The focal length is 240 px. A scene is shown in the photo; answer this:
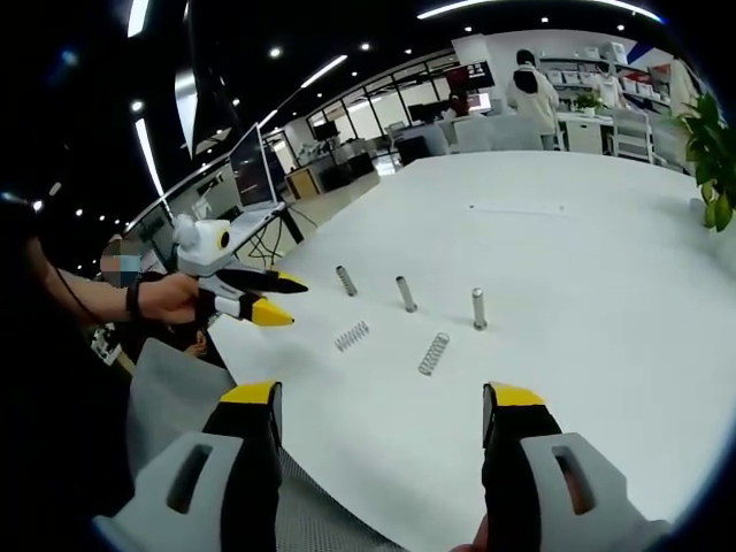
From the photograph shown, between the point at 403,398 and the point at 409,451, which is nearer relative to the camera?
the point at 409,451

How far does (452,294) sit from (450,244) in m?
0.14

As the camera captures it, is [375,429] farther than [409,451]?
Yes

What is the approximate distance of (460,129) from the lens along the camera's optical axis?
3.352 feet

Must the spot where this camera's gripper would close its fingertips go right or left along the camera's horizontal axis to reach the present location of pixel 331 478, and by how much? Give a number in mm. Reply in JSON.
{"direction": "left", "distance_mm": 53}

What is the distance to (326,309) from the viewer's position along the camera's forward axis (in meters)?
0.42

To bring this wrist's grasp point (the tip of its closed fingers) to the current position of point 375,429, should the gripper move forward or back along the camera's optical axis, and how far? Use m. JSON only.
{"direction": "forward", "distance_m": 0.098}

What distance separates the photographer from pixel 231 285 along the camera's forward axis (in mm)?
298

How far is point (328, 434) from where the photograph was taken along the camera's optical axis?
234mm

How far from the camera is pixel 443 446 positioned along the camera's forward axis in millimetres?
186

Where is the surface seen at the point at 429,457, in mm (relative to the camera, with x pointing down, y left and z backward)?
(165, -47, -182)

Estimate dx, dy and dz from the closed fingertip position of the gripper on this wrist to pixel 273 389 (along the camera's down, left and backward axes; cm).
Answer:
(0.5, 7.0, -0.6)

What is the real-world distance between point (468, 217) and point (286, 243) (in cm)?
291.1

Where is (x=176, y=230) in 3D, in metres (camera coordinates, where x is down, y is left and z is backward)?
(-0.063, 0.251, -0.220)

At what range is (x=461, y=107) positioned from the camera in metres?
1.78

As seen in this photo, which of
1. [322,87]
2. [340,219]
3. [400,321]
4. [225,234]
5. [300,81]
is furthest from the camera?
[322,87]

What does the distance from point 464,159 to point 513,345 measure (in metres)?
0.92

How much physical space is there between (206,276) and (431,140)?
4631 millimetres

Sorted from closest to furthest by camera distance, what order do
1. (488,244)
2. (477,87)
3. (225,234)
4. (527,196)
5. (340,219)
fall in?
1. (225,234)
2. (488,244)
3. (527,196)
4. (340,219)
5. (477,87)

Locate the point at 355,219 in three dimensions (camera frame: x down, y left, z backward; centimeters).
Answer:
(-19.1, 7.0, -72.8)

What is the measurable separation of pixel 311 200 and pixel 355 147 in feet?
5.16

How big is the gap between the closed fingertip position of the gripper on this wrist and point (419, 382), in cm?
14.3

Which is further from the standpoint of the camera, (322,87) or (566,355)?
(322,87)

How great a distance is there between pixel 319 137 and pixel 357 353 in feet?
17.13

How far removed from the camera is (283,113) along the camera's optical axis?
4717mm

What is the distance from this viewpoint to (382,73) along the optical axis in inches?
167.71

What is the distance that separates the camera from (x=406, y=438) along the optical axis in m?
0.21
